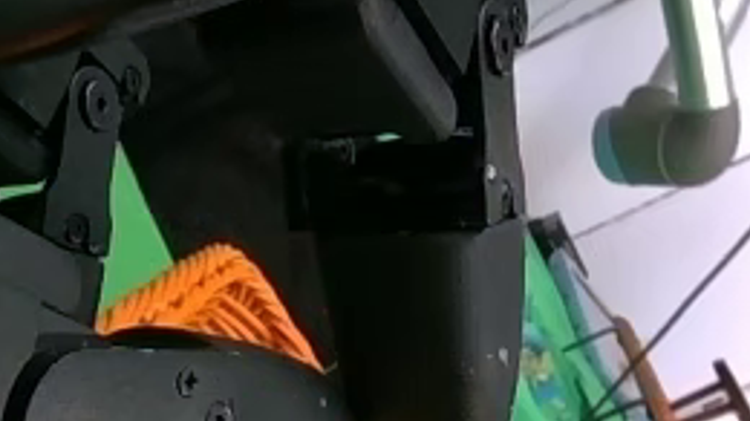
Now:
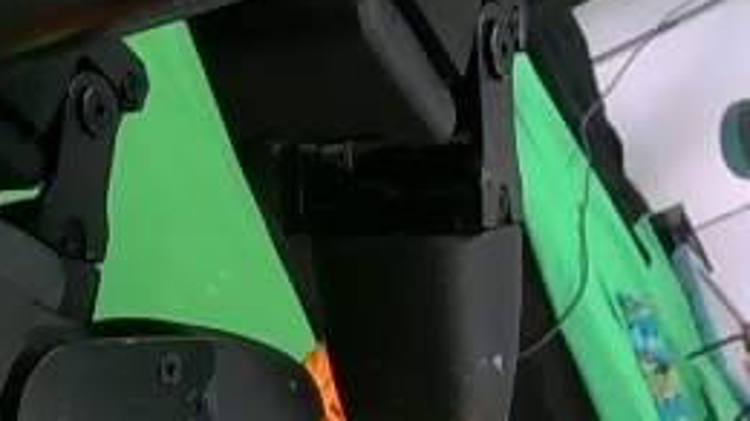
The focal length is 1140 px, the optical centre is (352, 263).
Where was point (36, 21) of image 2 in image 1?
on the gripper
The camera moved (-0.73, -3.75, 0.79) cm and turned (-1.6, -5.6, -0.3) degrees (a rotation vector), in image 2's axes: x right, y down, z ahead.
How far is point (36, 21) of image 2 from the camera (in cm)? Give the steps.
Same point in image 1: it moves with the camera, so can't triangulate
Depth ≈ 6.3 cm
